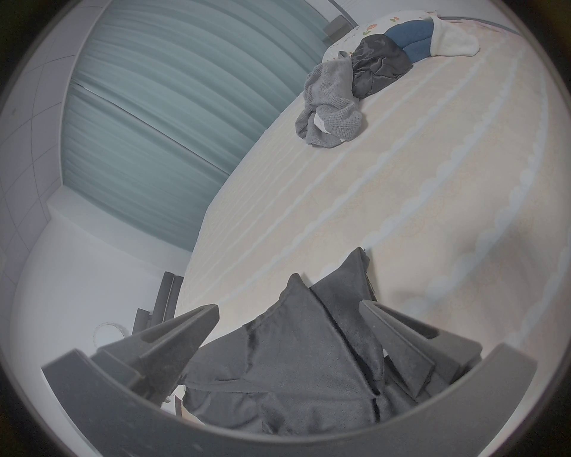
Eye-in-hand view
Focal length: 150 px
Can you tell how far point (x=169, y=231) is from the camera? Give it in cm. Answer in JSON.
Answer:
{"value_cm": 204.1}
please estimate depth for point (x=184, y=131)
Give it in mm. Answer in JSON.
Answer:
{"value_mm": 1113}
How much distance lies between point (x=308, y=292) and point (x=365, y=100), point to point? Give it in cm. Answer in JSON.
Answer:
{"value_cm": 40.2}
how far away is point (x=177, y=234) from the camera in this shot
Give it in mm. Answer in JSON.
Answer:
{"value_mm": 2115}
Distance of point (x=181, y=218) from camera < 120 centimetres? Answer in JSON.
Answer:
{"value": false}
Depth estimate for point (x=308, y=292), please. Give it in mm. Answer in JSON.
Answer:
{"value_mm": 174}
